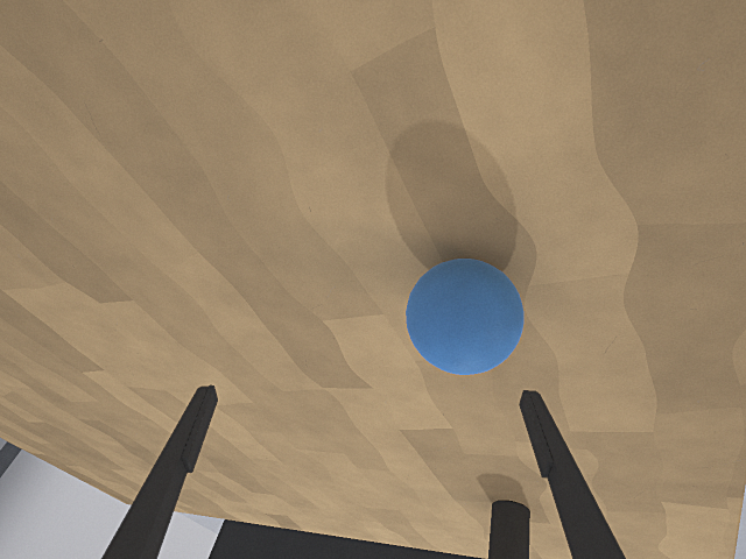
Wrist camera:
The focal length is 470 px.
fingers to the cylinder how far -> ~431 millimeters.
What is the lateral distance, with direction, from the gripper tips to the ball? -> Right: 40 millimeters.
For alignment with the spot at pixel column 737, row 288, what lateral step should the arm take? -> Right: 167 millimeters.
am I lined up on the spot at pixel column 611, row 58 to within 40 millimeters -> No.
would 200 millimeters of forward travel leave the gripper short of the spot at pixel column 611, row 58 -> No.
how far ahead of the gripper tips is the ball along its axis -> ~90 millimeters.
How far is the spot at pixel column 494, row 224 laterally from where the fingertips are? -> Right: 57 millimeters.
